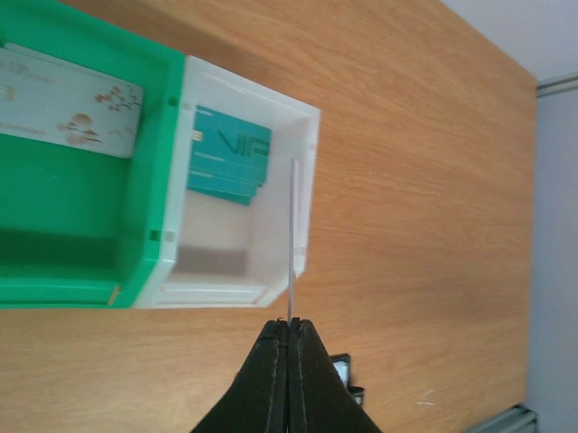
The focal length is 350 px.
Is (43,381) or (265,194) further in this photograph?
(265,194)

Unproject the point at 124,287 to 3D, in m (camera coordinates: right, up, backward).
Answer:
(-0.111, -0.050, -0.241)

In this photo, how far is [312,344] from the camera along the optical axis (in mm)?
77

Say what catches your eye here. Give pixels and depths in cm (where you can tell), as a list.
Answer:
- pale card [291,238]
- white tray [308,171]: 30.1 cm

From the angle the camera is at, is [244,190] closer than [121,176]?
No

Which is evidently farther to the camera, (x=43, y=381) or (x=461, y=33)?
(x=461, y=33)

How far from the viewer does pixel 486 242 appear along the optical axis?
0.641m

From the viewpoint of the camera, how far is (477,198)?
0.625 metres

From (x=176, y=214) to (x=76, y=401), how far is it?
0.562ft

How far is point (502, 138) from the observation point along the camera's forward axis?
0.683 m

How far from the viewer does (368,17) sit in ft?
1.514

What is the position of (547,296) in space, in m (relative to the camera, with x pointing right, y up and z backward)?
(0.559, -0.176, -0.748)

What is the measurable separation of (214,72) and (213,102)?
43mm

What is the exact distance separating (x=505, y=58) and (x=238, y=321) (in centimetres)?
72.3

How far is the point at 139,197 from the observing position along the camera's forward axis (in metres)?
0.246

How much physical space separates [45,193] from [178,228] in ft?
0.355

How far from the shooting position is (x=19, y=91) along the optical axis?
9.00 inches

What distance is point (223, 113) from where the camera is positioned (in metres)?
0.312
